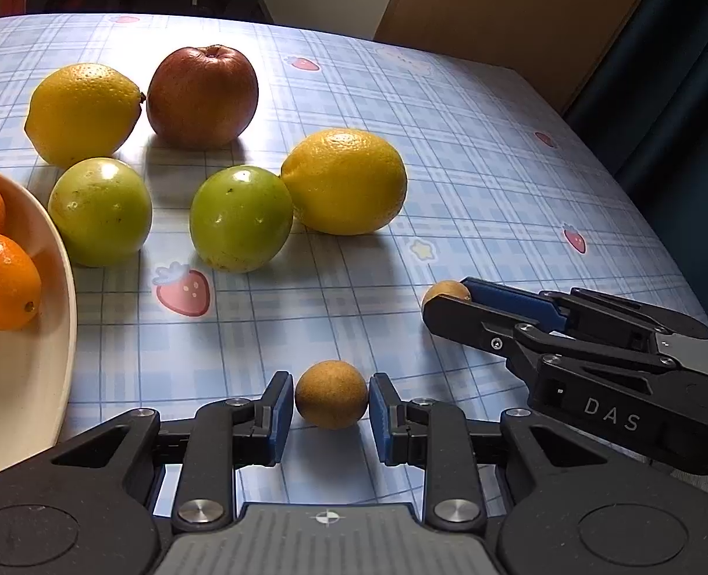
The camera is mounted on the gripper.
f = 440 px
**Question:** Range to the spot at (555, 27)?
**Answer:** The depth is 49.0 cm.

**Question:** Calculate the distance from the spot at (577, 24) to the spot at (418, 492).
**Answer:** About 63.1 cm.

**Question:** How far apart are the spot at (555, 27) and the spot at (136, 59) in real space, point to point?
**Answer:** Around 54.6 cm, point to point.

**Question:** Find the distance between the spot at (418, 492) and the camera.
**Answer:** 16.7 cm or so.

